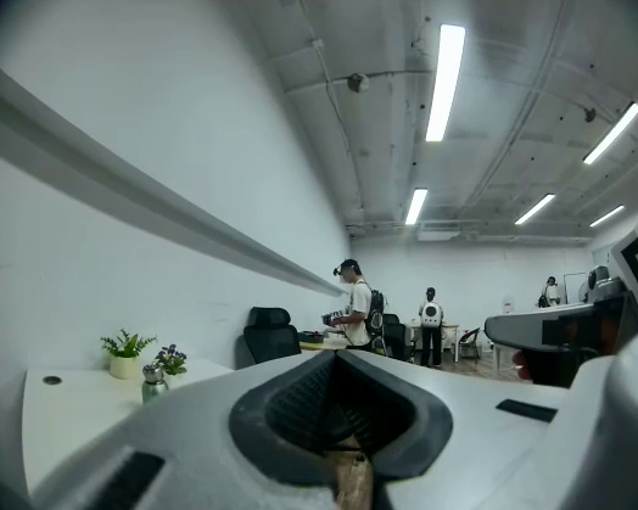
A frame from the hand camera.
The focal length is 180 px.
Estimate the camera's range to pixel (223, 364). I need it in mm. I'd estimate 982 mm.
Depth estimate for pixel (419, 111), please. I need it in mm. I'd estimate 1786 mm.
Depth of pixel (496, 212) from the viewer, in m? 3.363 m from the camera.
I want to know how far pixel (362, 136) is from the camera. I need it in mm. It's 2238 mm away.
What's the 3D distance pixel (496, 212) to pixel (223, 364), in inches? Estimated: 227.8 in.
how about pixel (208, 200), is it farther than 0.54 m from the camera Yep
